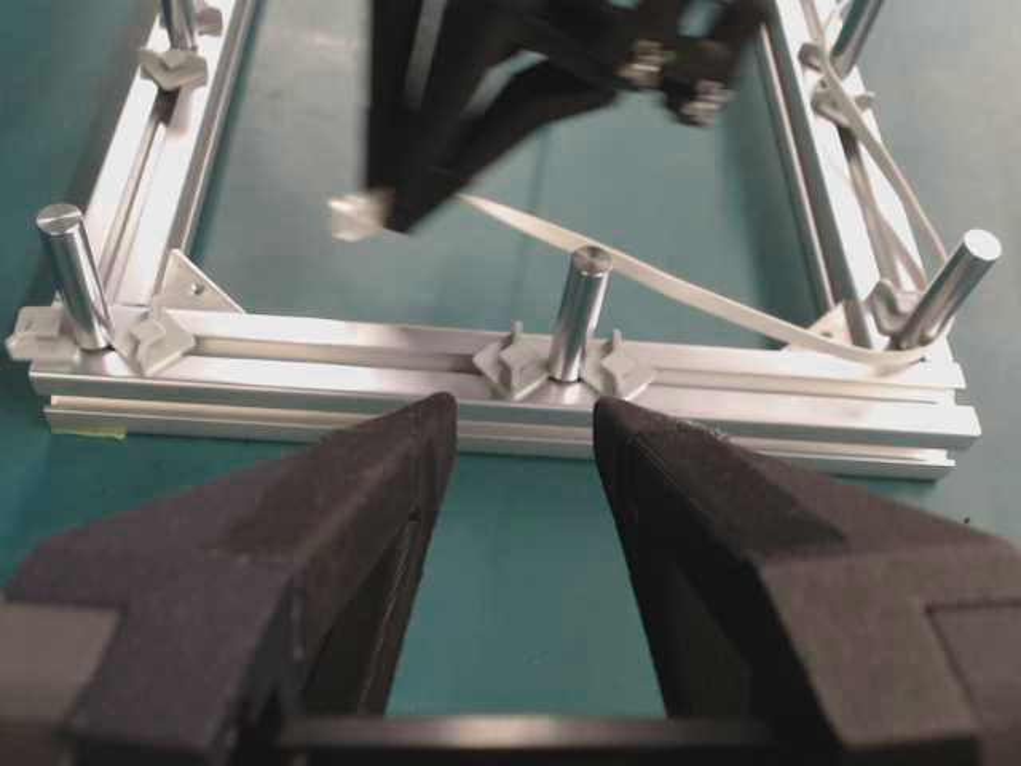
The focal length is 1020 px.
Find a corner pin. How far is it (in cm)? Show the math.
Pixel: (72, 272)
Opposite edges: (56, 284), (97, 272)
Size in pixels = √((97 - 56)² + (284 - 272)²) = 43 px
Physical size ≈ 1.2 cm
Depth = focal length × physical size / size in pixels = 1020 × 1.2 / 43 = 28.5 cm
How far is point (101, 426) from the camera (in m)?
0.321
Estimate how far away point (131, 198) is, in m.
0.361
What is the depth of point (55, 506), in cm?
30.6
